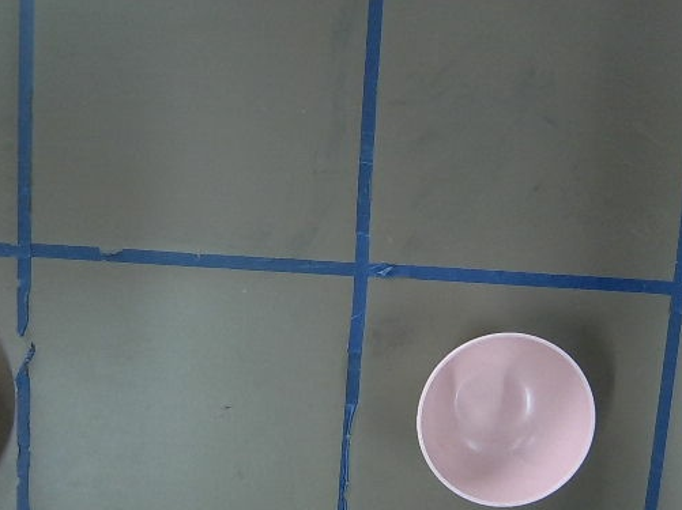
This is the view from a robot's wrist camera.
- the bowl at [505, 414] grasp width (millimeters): 118
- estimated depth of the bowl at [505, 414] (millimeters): 475
